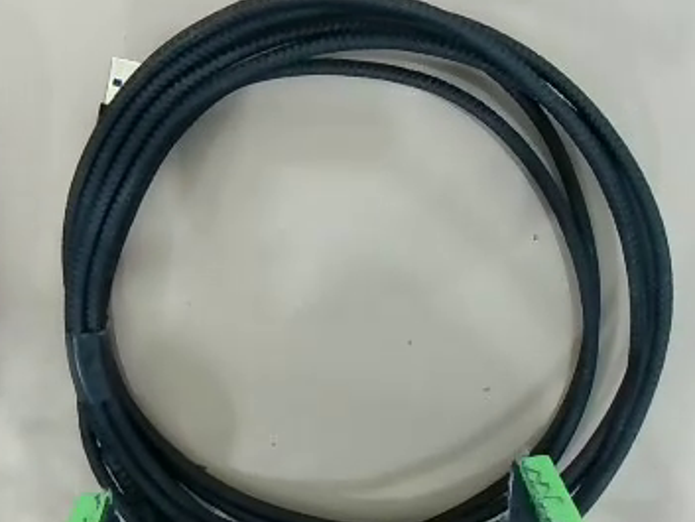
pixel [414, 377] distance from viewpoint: 0.200 meters
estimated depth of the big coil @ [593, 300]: 0.187 meters
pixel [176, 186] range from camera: 0.186 meters
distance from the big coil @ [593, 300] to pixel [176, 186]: 0.118 meters
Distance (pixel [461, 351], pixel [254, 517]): 0.079 meters
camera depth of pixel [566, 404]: 0.200 meters
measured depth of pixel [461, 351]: 0.199 meters
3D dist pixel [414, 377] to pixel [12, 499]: 0.138 meters
